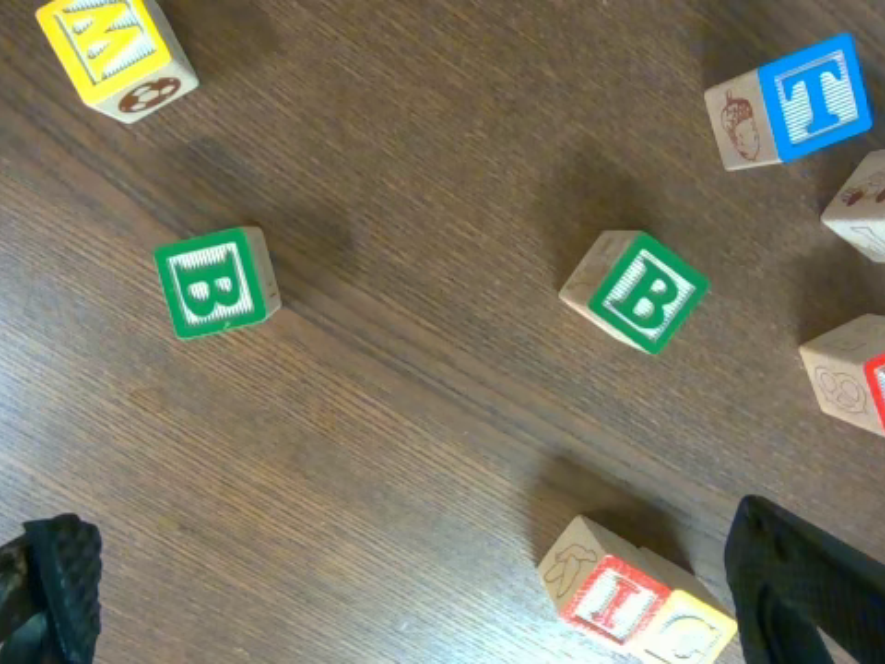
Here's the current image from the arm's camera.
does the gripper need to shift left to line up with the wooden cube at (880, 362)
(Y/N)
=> N.
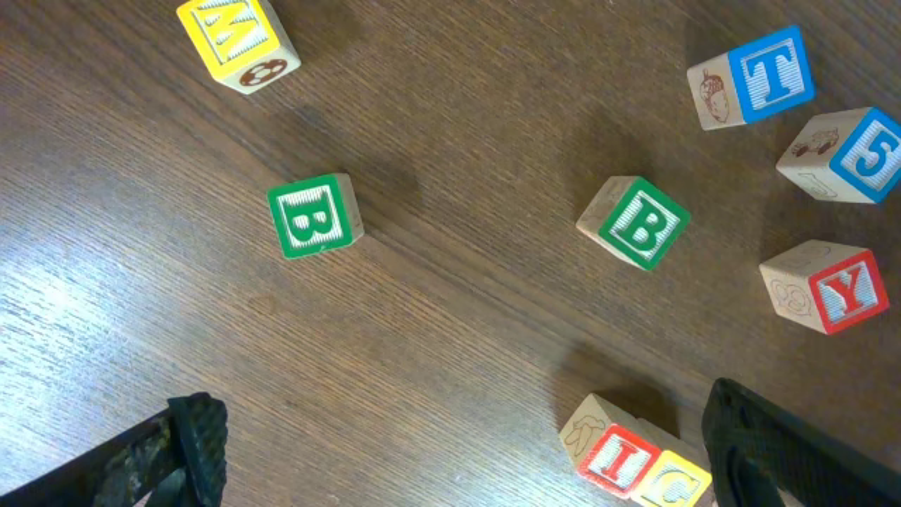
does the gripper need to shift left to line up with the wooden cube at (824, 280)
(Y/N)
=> N.
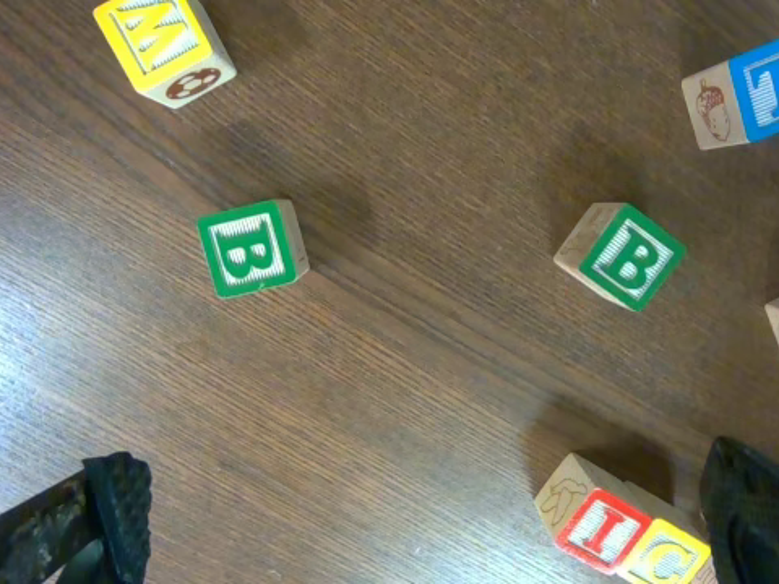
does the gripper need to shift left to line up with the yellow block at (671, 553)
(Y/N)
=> N.
